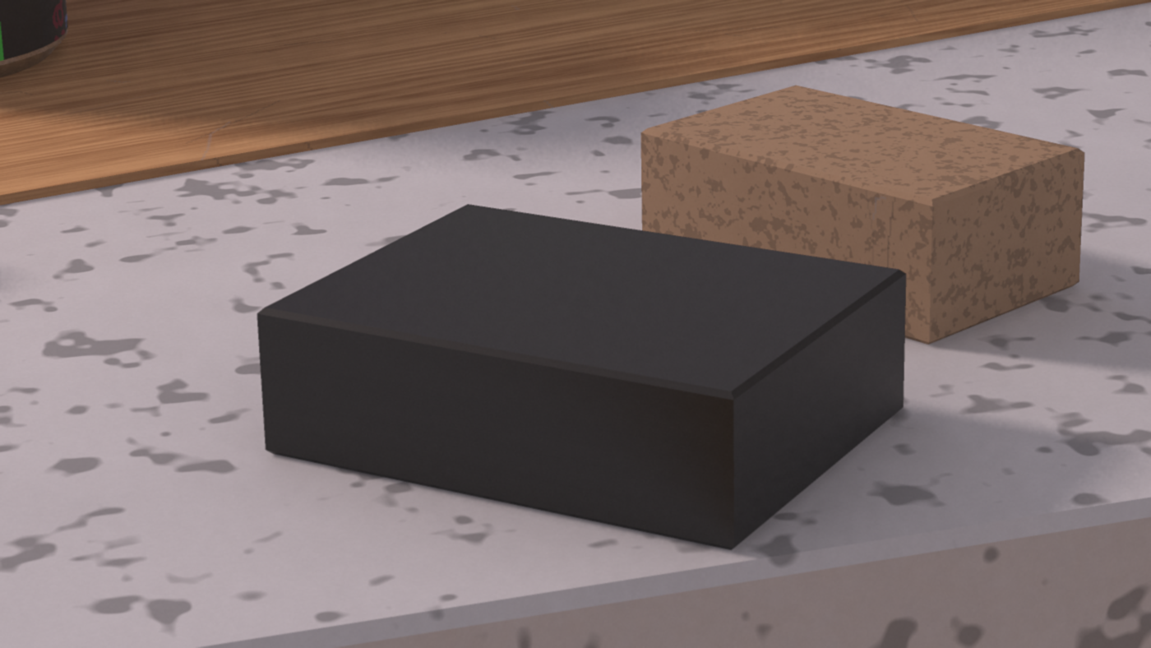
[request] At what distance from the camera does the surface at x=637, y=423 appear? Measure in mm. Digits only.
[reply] 360
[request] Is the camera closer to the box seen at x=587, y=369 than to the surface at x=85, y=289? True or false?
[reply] True
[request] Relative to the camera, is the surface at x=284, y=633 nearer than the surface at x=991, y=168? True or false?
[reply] True
